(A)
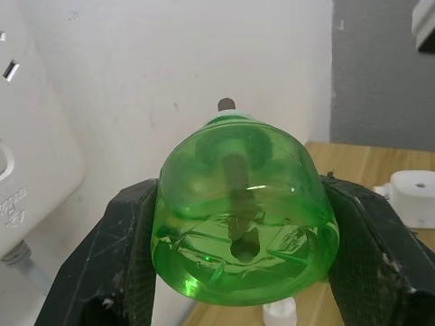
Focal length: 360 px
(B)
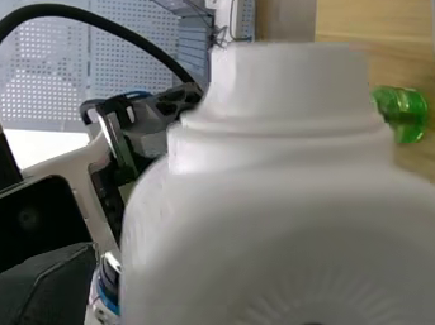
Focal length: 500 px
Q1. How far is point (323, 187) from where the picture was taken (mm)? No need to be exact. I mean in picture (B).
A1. About 69 mm

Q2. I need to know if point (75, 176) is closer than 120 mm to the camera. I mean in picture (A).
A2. No

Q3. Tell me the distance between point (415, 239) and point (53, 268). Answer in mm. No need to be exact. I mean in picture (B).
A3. About 56 mm

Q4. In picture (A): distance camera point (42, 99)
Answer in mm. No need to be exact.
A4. About 136 mm

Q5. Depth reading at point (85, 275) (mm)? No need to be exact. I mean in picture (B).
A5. About 91 mm

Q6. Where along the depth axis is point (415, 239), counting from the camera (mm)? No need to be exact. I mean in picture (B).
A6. About 71 mm

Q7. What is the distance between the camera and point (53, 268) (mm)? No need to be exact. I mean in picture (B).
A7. About 80 mm

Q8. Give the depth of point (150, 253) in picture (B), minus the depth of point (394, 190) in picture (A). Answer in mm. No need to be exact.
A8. -312 mm

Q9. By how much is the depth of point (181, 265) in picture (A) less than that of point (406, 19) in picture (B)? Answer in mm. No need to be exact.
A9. 306 mm

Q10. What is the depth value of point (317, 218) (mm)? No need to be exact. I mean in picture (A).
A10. About 74 mm

